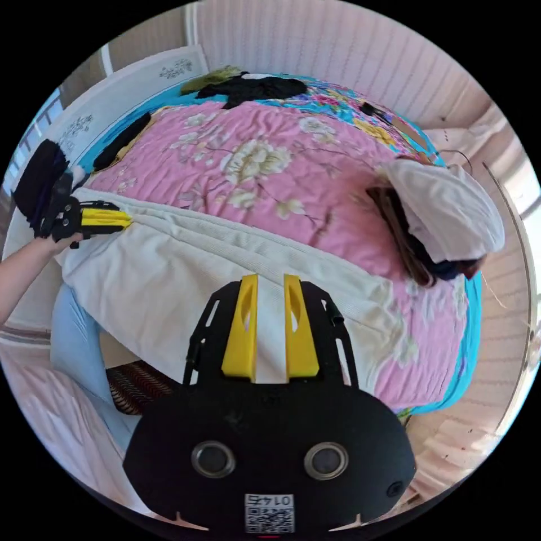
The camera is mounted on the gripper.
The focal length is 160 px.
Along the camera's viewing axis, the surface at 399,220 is 14 in out.
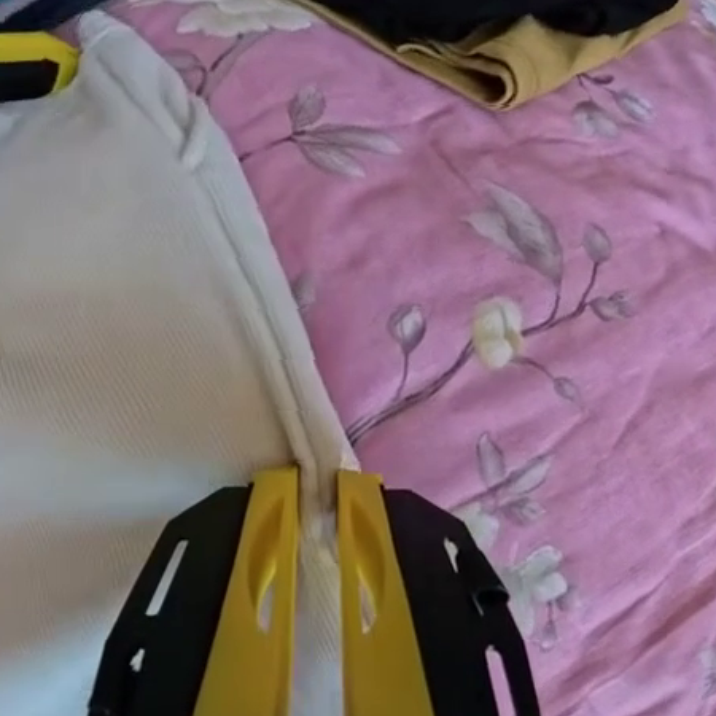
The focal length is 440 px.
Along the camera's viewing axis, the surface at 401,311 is 10 in out.
